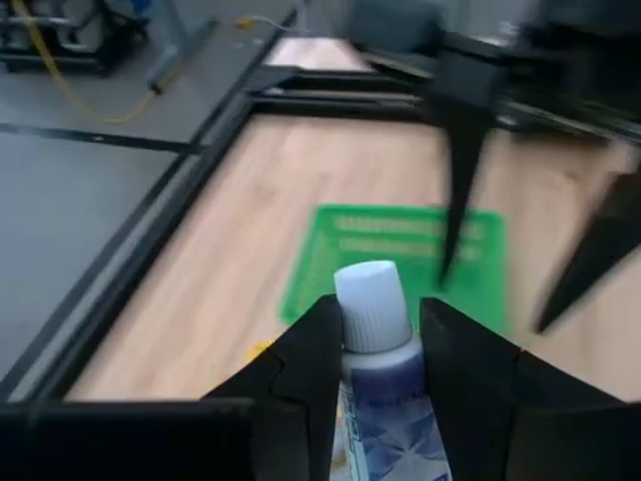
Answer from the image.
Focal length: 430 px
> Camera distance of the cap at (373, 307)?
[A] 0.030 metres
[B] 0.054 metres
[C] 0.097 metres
C
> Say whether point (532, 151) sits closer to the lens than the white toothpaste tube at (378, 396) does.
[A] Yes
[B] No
B
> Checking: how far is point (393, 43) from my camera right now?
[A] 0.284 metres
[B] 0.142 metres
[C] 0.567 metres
B
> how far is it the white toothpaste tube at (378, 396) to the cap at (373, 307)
0.019 metres
